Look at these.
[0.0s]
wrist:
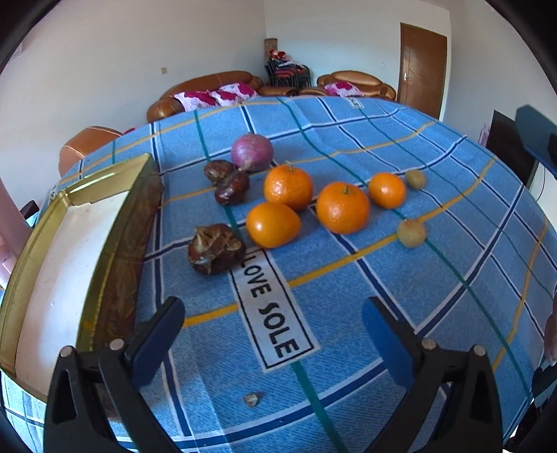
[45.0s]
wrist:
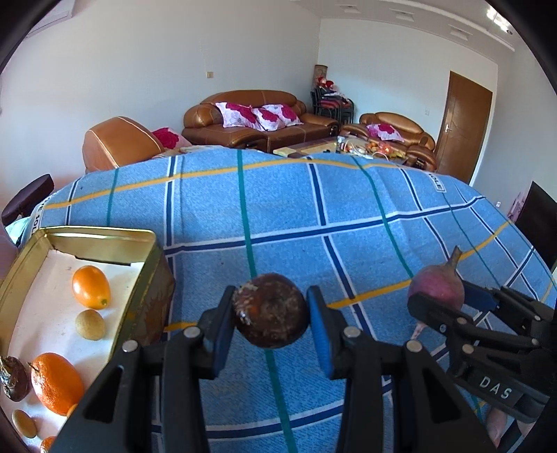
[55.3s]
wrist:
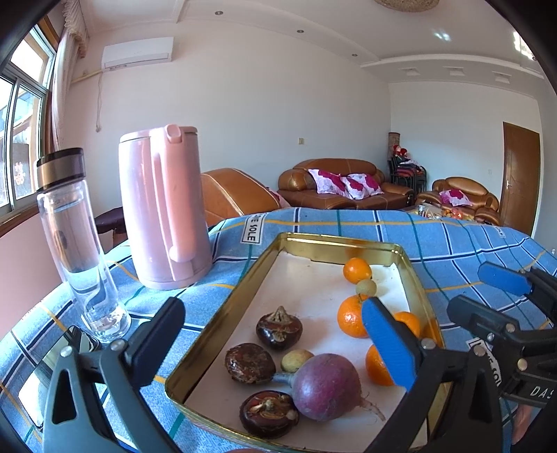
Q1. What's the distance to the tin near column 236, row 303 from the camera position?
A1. 21.2 cm

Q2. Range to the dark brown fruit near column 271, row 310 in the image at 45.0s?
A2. 9.7 cm

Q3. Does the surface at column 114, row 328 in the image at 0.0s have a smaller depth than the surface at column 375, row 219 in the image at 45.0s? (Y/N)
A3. Y

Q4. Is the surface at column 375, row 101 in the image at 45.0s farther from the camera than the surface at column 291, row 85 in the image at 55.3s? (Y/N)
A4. Y

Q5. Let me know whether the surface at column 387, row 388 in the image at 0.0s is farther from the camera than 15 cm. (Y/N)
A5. N

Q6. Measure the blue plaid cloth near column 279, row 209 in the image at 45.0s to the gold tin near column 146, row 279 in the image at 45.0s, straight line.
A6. 13.8 cm

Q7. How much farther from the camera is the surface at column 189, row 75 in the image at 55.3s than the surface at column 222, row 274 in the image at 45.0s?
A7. 153.0 cm

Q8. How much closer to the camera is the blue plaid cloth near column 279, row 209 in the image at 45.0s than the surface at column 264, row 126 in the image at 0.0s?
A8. 9.3 cm

